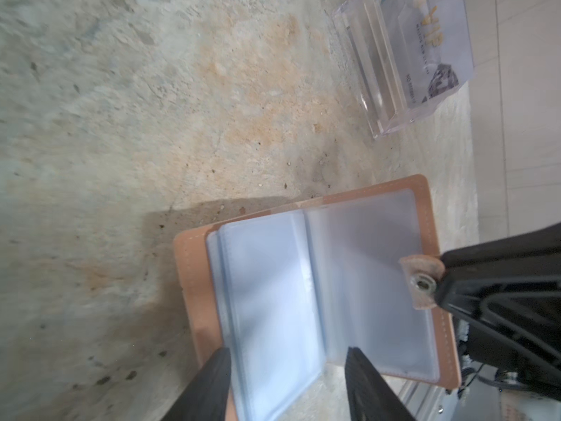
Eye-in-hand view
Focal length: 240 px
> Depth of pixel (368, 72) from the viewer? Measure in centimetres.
Approximately 23.1 centimetres
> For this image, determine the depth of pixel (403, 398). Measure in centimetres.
Approximately 24.5 centimetres
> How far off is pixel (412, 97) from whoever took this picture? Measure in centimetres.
Approximately 22.8 centimetres
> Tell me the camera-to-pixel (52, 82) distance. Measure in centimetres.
Approximately 8.7 centimetres
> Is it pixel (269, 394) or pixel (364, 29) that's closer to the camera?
Pixel (269, 394)
